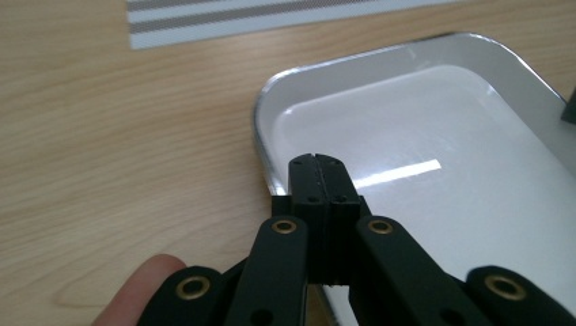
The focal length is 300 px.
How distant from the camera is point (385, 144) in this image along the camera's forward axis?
161 mm

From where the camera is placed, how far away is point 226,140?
157mm

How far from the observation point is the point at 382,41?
0.672ft

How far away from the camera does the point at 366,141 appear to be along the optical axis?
16.2 centimetres

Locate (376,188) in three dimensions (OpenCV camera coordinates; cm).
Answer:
(4.3, 1.2, 14.3)

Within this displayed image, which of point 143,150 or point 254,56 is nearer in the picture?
point 143,150

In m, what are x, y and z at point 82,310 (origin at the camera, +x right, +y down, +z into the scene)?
(-0.082, 0.058, 0.116)

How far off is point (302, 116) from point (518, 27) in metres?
0.194

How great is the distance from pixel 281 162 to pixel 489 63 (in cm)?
13.9

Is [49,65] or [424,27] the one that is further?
[424,27]

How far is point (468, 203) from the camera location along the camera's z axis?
147 millimetres

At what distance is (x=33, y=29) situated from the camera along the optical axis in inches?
7.21

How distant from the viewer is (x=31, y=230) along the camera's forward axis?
0.421ft

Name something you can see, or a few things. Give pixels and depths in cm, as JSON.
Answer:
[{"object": "tray", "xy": [406, 129], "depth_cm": 16.7}]

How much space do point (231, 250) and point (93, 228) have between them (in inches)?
2.46

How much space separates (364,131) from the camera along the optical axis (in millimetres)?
165

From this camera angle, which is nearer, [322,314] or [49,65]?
[322,314]

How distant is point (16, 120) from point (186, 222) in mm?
109
